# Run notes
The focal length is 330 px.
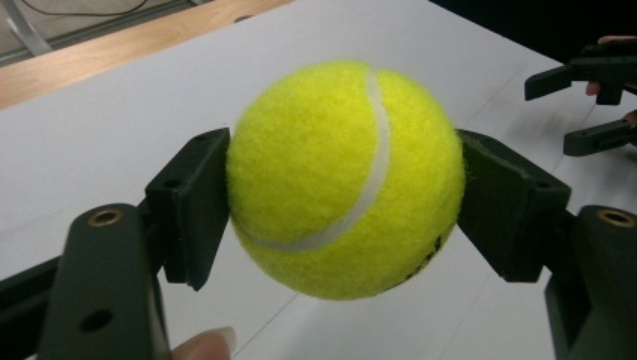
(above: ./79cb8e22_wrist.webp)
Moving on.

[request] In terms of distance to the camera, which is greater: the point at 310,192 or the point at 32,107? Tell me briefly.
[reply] The point at 32,107, it's more distant.
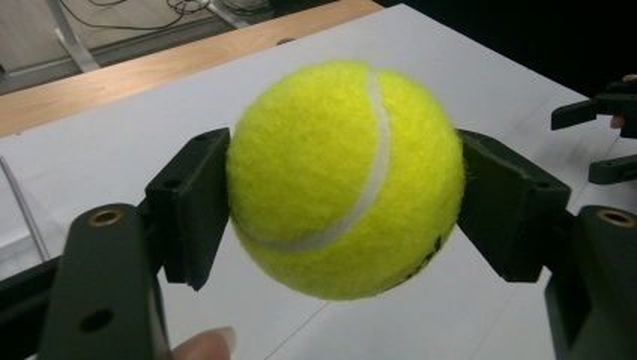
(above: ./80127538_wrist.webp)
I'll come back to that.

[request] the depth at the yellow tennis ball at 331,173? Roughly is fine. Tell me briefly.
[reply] Estimated at 0.08m.
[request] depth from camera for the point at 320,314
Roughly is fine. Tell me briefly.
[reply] Somewhere near 0.23m.
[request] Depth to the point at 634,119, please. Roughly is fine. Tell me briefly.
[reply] The point at 634,119 sits about 0.32m away.
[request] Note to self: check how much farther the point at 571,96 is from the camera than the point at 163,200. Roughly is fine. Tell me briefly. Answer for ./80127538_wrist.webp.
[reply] That's about 0.39m.
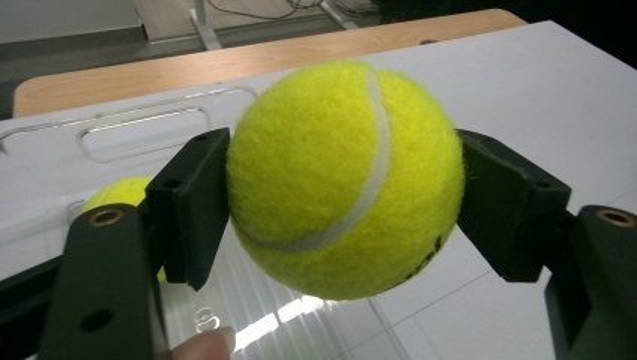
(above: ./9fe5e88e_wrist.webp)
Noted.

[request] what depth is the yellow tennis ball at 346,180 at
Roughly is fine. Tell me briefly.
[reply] It's about 0.08m away.
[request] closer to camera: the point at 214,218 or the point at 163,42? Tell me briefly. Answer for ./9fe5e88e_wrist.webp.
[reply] It looks like the point at 214,218 is nearer.
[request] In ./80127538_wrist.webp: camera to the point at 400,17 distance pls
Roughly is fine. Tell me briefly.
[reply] Maybe 0.56m.
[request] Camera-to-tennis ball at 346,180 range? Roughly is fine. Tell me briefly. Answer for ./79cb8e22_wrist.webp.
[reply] Its depth is about 0.08m.
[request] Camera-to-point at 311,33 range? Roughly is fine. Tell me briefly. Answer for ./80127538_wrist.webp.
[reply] Around 0.53m.
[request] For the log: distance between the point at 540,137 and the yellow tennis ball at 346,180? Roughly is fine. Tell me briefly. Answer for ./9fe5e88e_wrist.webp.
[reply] Just about 0.39m.
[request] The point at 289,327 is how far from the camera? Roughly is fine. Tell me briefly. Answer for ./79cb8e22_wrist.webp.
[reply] Somewhere near 0.20m.
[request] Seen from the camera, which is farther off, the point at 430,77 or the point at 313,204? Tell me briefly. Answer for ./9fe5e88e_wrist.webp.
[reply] The point at 430,77 is deeper.
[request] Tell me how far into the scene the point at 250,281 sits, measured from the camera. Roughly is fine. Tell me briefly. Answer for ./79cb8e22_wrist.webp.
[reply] About 0.22m from the camera.
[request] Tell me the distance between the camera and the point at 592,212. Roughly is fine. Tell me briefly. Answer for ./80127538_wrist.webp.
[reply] Roughly 0.07m.
